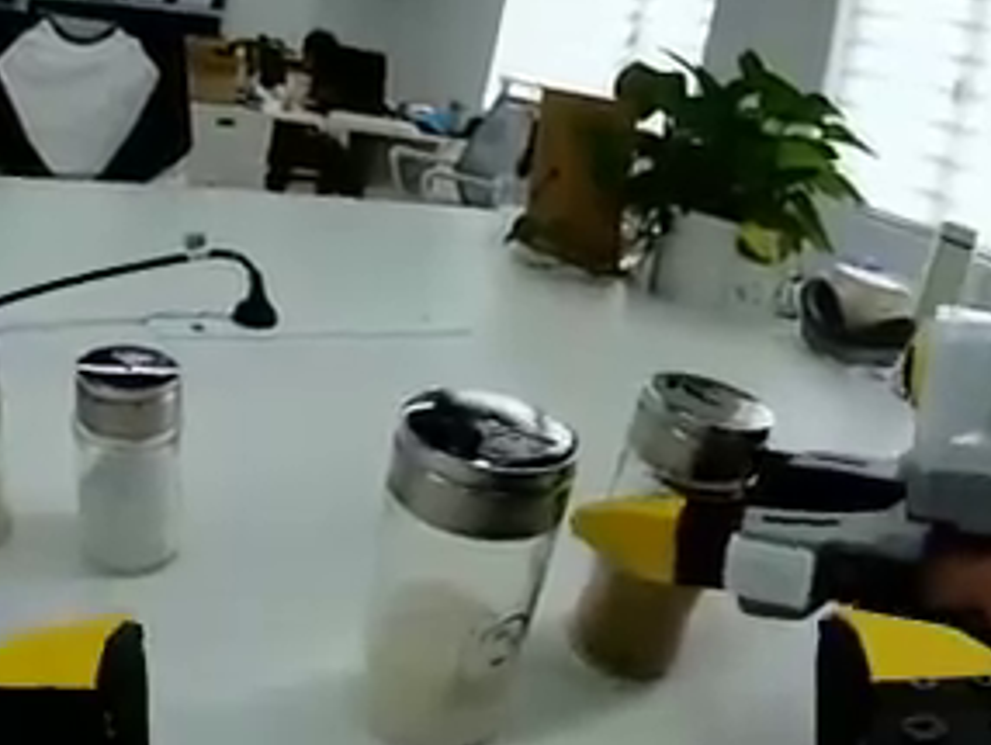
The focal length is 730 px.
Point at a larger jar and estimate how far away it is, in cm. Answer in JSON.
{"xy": [466, 566], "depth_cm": 19.4}
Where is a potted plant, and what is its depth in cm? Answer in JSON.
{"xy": [743, 161], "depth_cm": 90.0}
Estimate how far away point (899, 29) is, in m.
2.181
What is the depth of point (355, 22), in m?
5.124
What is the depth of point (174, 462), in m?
0.272
